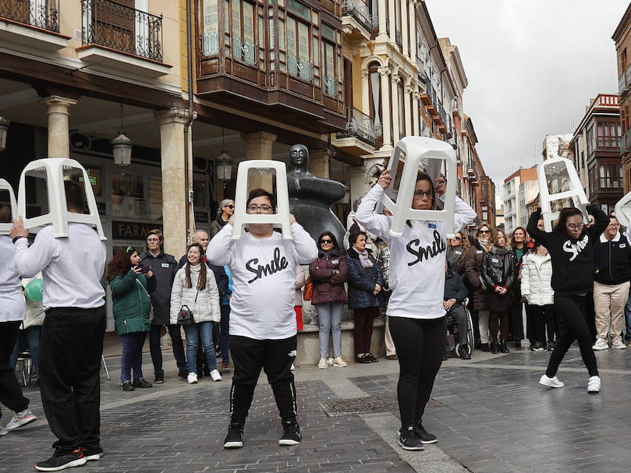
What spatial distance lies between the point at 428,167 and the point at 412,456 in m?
2.05

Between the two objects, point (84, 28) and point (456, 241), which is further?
point (84, 28)

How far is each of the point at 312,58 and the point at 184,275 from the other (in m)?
13.0

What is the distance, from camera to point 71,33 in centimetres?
1690

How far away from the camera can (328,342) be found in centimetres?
1134

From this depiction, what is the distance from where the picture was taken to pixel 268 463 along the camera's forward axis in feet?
16.9

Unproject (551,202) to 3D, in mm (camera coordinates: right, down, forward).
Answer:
(2296, -334, 7353)

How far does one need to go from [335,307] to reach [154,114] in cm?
977

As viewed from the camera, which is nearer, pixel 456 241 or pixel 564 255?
pixel 564 255

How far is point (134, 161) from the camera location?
22795mm

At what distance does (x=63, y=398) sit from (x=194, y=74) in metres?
14.9

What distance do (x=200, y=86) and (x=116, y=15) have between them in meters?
2.62

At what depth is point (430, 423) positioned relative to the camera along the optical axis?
20.5ft

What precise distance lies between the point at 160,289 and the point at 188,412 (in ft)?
10.6

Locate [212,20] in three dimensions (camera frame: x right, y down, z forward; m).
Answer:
(-2.51, -5.31, 19.25)

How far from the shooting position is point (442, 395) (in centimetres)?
774

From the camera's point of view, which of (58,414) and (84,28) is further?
(84,28)

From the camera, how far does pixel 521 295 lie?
12.4 metres

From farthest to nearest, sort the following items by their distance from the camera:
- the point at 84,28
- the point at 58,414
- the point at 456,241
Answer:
the point at 84,28 > the point at 456,241 > the point at 58,414

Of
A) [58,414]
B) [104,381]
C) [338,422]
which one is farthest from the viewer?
[104,381]

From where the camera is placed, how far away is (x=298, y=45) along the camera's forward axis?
2142 cm

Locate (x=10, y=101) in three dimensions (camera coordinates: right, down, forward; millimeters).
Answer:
(-6775, -2999, 17682)

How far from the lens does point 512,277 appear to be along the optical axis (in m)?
12.0
